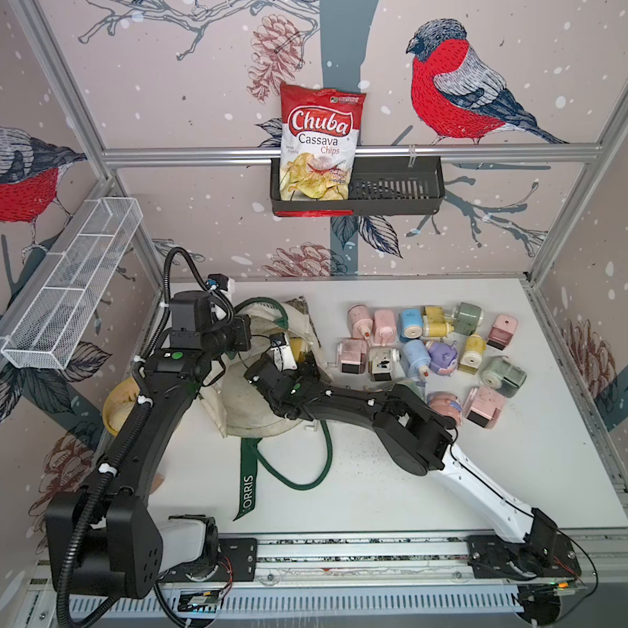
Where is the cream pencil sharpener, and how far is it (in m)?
(384, 361), 0.977 m
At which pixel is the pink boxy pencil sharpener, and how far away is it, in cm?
(485, 406), 89.8 cm
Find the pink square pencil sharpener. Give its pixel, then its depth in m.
(502, 330), 1.032 m
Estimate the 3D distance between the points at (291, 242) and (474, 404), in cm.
67.5
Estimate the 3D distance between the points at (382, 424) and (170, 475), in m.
0.527
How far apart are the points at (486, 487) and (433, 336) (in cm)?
48.5
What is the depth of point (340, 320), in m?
1.139
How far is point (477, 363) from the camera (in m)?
0.966
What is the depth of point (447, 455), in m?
0.636
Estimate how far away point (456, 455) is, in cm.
64.4
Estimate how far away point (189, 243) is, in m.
1.177
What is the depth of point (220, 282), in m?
0.719
